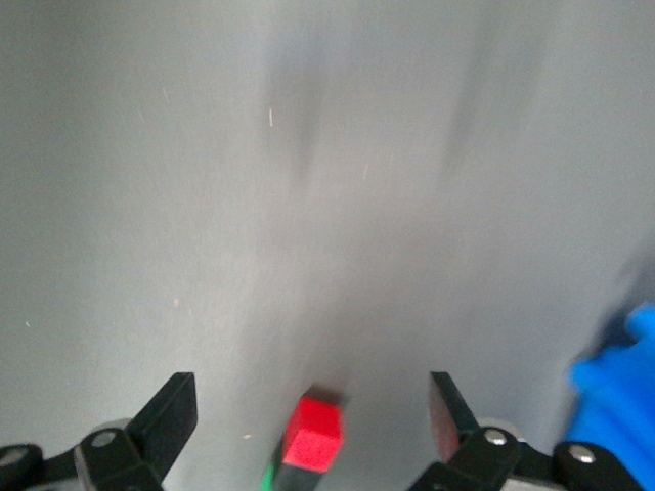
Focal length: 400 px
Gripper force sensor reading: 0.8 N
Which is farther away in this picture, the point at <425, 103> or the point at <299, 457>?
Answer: point at <299, 457>
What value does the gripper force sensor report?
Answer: 0.8 N
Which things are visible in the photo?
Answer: The photo shows two black gripper fingers, a red block with dark and green parts beside it, and a blue object on a grey surface.
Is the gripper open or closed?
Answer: It is open.
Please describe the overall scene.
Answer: The camera looks down on a plain grey surface with soft shadows and a few small pale specks. Two black gripper fingers extend from the bottom edge, and a small red block with dark and green parts beneath it lies between them. A bright blue object is partly visible at the lower right.
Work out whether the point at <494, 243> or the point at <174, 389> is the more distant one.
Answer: point at <494, 243>
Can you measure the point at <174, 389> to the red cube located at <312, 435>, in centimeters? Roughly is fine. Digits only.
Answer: 18
